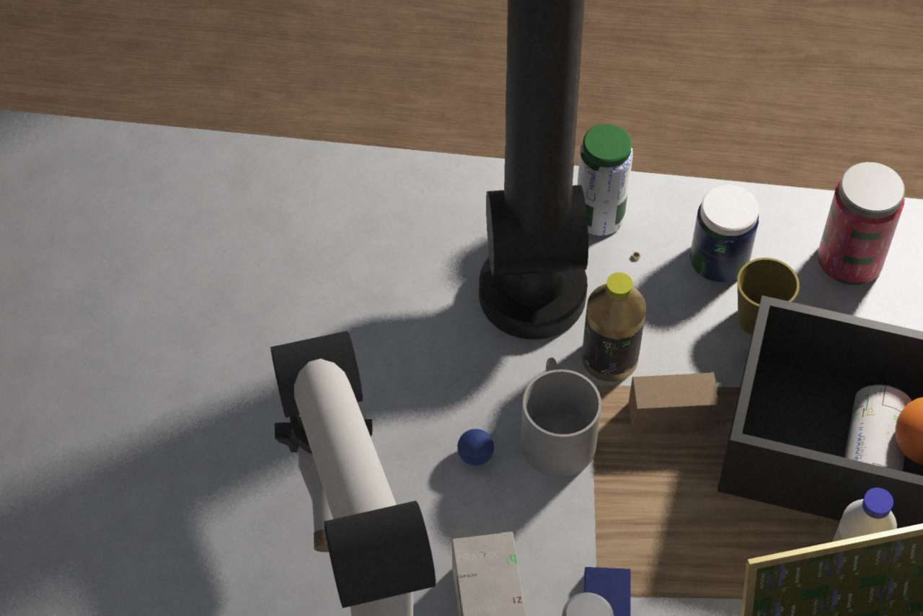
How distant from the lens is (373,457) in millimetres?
1555

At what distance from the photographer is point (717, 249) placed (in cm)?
216.3

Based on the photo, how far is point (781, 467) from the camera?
1977 mm

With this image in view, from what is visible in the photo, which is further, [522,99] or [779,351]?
[779,351]

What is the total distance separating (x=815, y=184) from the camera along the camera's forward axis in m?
3.29

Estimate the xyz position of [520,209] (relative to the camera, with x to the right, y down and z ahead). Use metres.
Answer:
(0.068, -0.112, 2.018)

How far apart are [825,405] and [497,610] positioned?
49.9cm

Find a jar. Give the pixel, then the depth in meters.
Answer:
(724, 233), 2.137 meters

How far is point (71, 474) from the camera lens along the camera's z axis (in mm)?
2070

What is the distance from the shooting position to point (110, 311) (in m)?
2.20

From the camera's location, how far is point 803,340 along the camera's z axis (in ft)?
6.88

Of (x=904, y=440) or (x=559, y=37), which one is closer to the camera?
(x=559, y=37)

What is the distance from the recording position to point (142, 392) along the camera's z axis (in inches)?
83.94

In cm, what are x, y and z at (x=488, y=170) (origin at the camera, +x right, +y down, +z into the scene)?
(3.5, -17.9, 232.2)

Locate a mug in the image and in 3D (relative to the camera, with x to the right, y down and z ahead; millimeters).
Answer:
(559, 414), at (117, 126, 2111)

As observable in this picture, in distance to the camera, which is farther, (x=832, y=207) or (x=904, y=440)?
(x=832, y=207)

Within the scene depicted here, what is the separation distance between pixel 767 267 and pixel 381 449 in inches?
20.35

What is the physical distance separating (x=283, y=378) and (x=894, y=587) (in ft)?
2.25

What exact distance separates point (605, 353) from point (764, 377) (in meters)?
0.20
